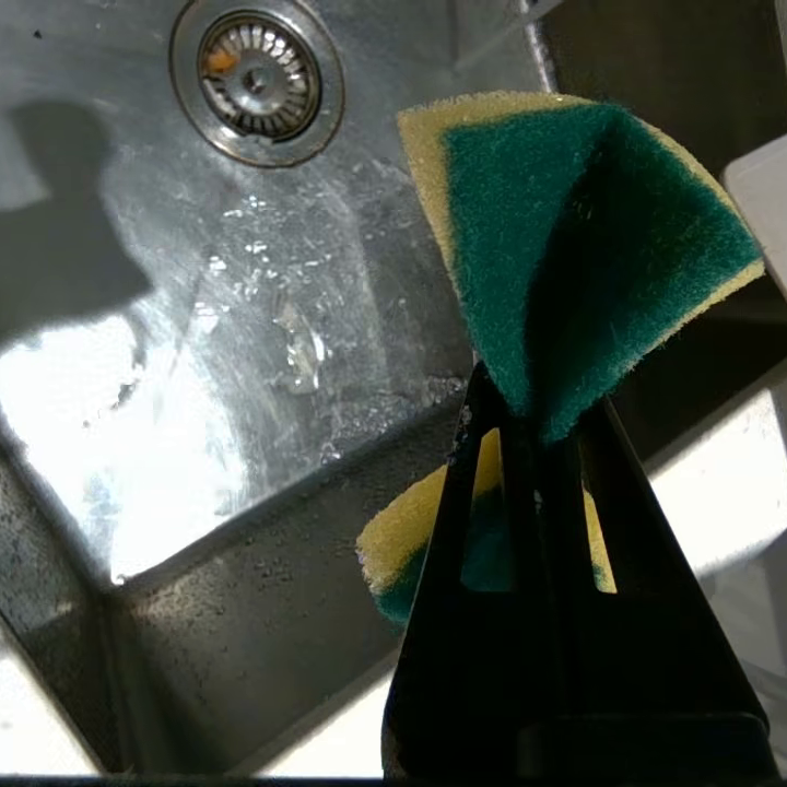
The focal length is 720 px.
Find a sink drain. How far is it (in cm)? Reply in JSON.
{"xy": [256, 69], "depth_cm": 47.2}
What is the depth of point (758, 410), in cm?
44.0
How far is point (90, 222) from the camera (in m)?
0.425
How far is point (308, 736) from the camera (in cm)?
28.5
